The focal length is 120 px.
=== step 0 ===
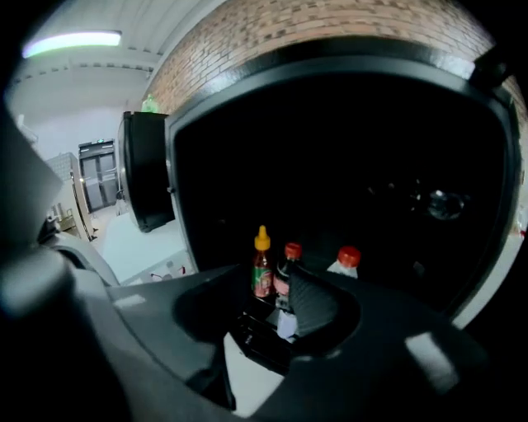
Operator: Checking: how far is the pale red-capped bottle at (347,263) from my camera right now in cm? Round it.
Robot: 15
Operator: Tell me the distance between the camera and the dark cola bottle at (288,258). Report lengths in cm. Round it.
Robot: 20
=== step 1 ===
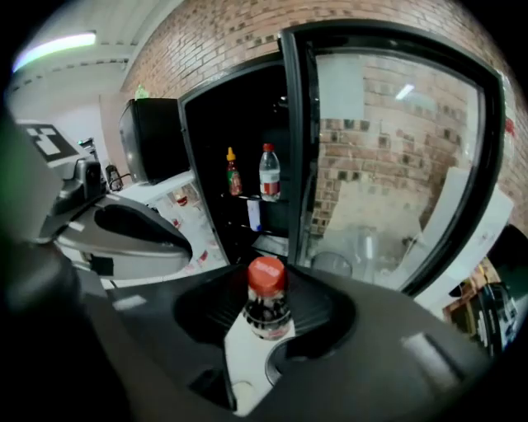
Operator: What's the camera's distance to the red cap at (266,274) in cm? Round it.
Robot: 9
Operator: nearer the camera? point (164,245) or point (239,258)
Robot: point (164,245)
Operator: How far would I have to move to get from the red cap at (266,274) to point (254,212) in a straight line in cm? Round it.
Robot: 37
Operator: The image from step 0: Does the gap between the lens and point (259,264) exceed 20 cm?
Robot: Yes
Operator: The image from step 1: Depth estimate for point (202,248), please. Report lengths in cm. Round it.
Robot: 79
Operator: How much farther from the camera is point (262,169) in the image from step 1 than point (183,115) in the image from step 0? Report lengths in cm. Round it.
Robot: 26
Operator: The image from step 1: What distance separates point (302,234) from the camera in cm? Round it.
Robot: 26
